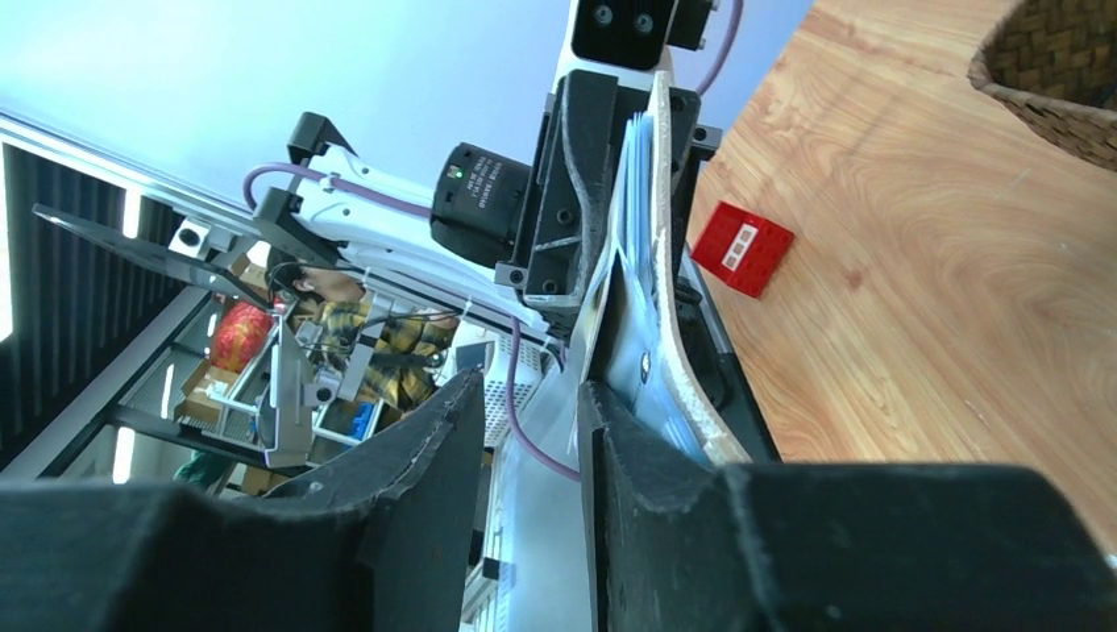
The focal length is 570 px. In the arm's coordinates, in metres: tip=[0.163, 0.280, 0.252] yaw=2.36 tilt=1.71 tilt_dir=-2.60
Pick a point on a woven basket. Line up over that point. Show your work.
Woven basket: at (1045, 59)
Where the gripper would land: (1105, 615)
Offset right in the picture ≈ 0.156 m (measured in the arm's xy plane; from this camera angle, the point appears left of the landing spot)
Offset up in the picture ≈ 0.178 m
Picture right, in the arm's axes = (cos(yaw), sin(yaw)) = (cos(2.36), sin(2.36)) = (-0.710, 0.704)
Picture up, in the arm's axes = (-sin(yaw), cos(yaw)) = (-0.704, -0.710)
Move = offset right · picture right + offset up · picture up = 0.156 · (-0.710, 0.704) + 0.178 · (-0.704, -0.710) = (-0.236, -0.017) m
Target = tip + move = (0.163, 0.280) + (-0.236, -0.017) = (-0.073, 0.263) m
Length of the move = √((-0.236)² + (-0.017)²) = 0.237 m
Lined up already (within 0.02 m)? 0.237 ≥ 0.02, so no
